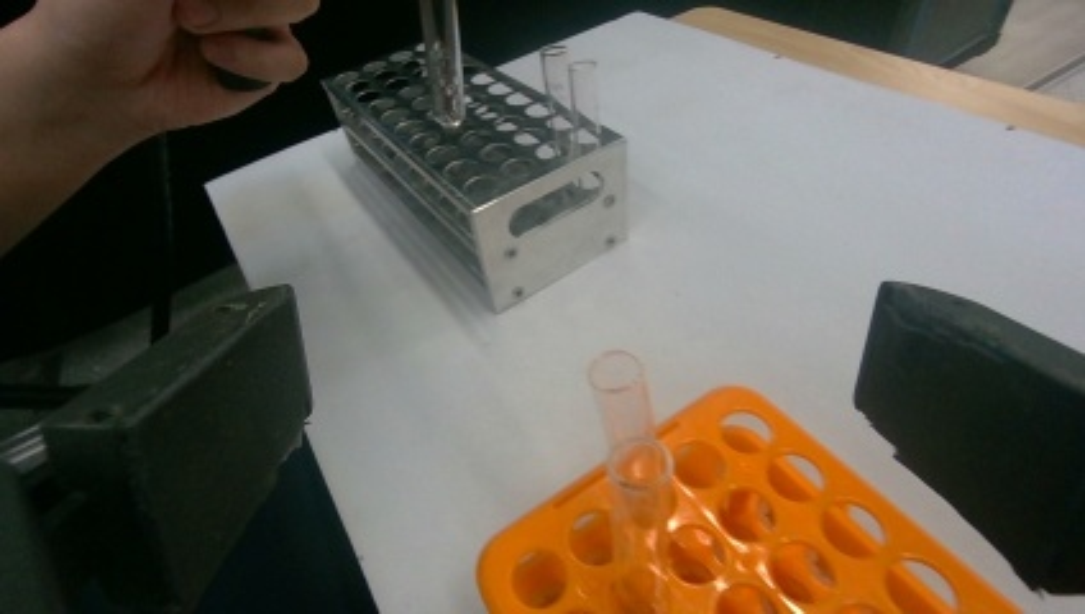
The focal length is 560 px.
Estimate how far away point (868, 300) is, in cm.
29.9
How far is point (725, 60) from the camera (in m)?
0.519
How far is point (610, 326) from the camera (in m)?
0.310
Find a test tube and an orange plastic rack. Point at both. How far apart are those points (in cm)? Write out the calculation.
Test tube: at (615, 372), depth ~ 14.8 cm
Orange plastic rack: at (791, 543), depth ~ 17.5 cm
Offset in the image plane ~ 8.3 cm
Depth offset = 17.5 - 14.8 = 2.7 cm
Straight-line distance = sqrt(offset in the image plane**2 + depth offset**2) = sqrt(8.3**2 + 2.7**2) = 8.7 cm
